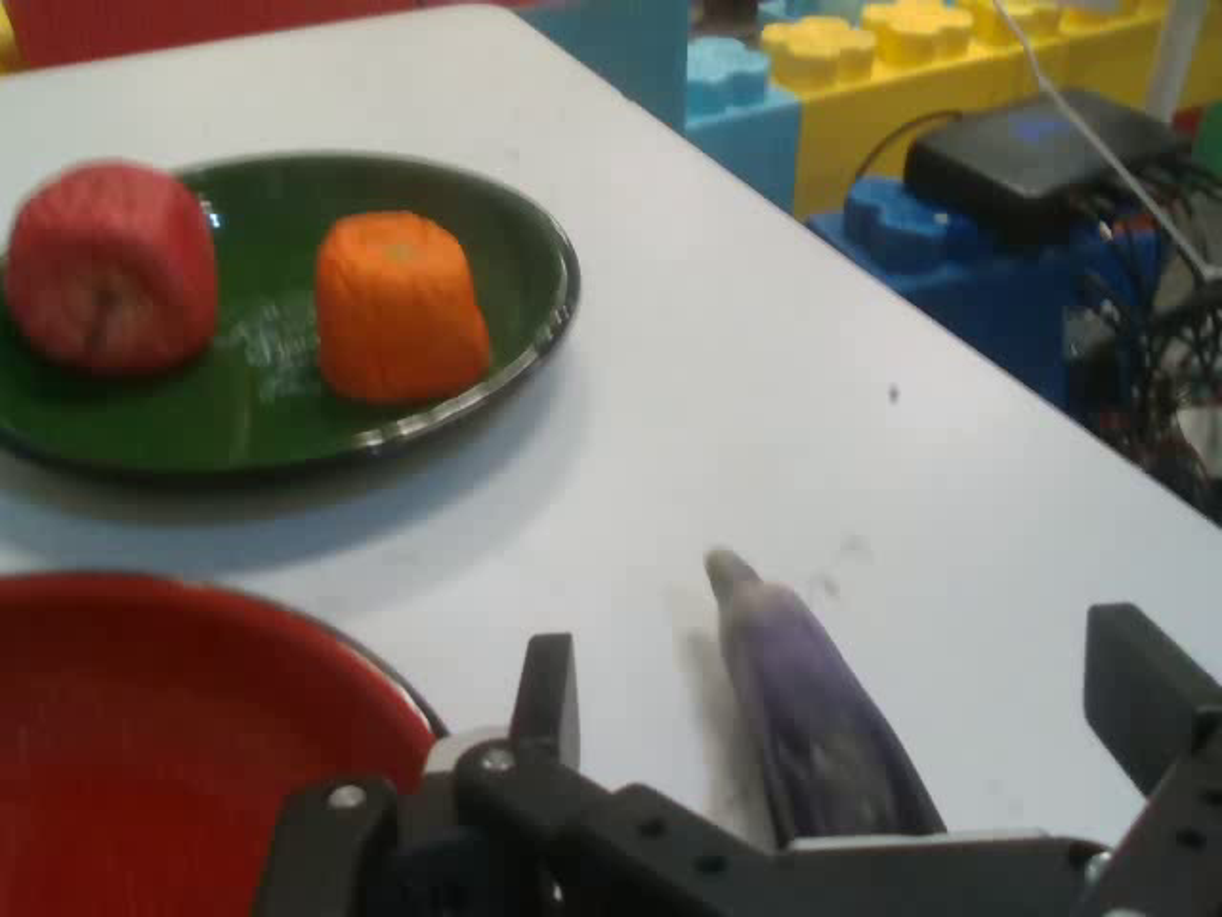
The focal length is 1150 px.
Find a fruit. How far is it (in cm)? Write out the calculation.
Location: (111, 258)
Opposite edges: (110, 163), (110, 375)
Span in the image = 375 − 163 = 212 px
Real span ≈ 7.7 cm
Depth = focal length × real span ÷ span in the image = 1150 × 7.7 ÷ 212 = 41.8 cm
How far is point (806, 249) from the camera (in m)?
0.517
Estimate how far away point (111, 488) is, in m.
0.387
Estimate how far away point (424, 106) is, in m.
0.640
